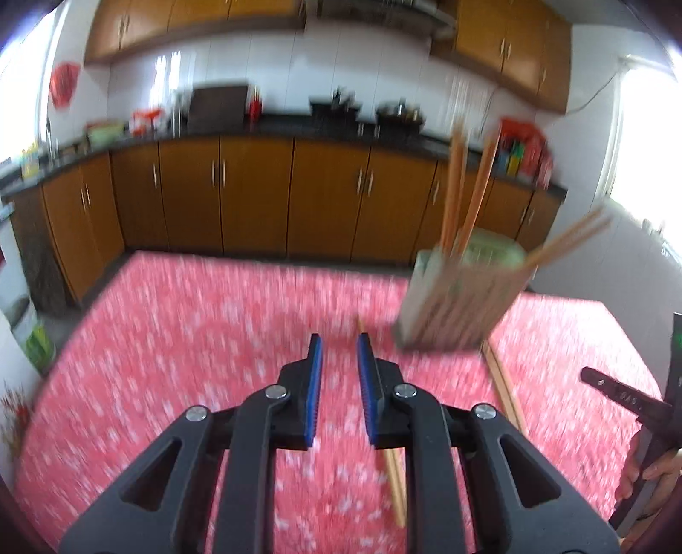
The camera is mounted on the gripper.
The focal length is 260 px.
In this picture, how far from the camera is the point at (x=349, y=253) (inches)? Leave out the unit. 60.8
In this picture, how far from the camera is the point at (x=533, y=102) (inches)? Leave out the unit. 52.6
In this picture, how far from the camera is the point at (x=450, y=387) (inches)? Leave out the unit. 10.7
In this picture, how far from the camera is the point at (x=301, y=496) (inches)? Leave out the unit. 6.2
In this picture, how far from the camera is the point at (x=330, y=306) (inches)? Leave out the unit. 14.1
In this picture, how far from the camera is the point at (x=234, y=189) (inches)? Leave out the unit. 48.6
